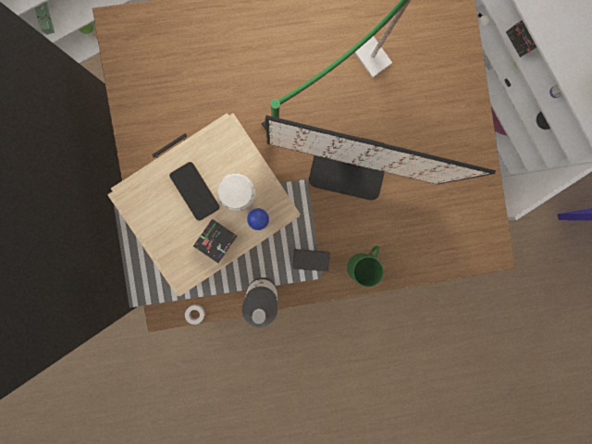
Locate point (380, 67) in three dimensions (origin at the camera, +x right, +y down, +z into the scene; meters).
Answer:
(0.254, -0.462, 1.243)

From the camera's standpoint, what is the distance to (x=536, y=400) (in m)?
2.282

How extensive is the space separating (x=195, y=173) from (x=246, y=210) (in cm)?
16.0

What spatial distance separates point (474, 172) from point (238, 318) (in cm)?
157.6

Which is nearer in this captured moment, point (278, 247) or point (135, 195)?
point (135, 195)

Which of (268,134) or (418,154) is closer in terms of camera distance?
(418,154)

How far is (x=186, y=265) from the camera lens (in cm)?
106.9

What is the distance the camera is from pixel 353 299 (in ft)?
7.268

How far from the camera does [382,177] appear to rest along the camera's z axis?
1.254 m

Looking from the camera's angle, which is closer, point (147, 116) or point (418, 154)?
point (418, 154)

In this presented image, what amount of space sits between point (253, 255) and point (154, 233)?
12.13 inches

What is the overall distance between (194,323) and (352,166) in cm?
66.2

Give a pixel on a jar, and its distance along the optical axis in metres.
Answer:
(236, 192), 0.975 metres

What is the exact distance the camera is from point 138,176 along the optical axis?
1.059 metres

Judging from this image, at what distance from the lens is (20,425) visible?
2.129 meters

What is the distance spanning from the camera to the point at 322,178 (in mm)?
1244

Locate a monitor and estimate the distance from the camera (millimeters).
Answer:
[364, 156], 1019 millimeters

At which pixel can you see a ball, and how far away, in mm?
(258, 219), 1021 mm

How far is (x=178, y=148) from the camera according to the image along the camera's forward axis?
3.521 feet

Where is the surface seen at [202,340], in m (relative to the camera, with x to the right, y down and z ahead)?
(-0.492, 0.623, 2.174)
